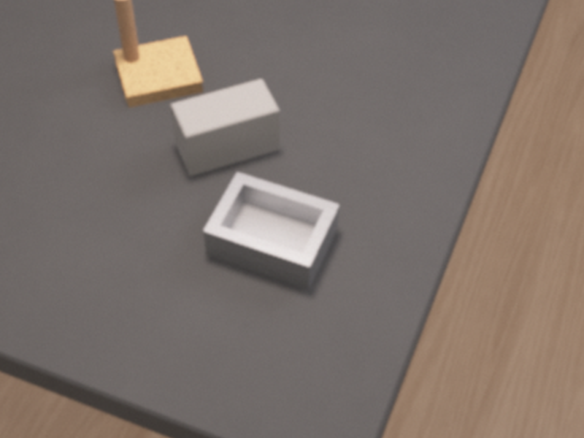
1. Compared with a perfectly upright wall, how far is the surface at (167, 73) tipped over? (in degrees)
90
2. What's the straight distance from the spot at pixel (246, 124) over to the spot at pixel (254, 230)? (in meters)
0.081
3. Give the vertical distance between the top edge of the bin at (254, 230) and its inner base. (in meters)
0.020
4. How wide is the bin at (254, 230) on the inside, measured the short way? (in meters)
0.041
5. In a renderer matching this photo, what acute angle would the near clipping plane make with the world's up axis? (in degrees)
52
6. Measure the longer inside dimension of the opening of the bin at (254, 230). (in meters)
0.062
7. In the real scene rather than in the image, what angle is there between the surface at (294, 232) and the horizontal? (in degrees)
0
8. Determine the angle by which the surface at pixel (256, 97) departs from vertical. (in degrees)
90
